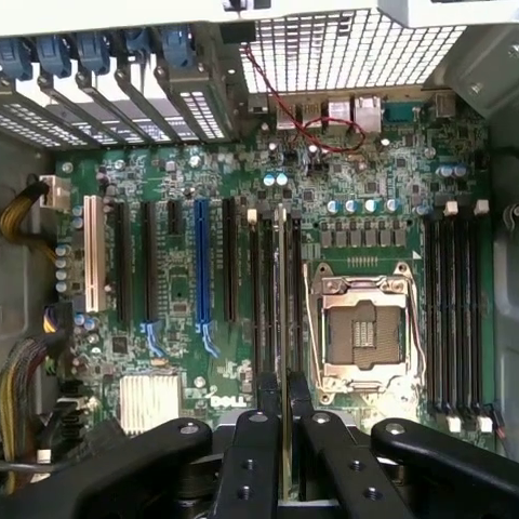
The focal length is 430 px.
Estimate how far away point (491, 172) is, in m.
0.30
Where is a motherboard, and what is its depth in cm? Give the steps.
Location: (217, 265)
Edges: (58, 282), (491, 273)
Size in pixels = sqrt((491 - 58)**2 + (282 - 273)**2) = 433 px
Physical size ~ 31.6 cm
Distance = focal length * physical size / size in pixels = 430 * 31.6 / 433 = 31.4 cm
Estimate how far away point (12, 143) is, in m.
0.29
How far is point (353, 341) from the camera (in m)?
0.31
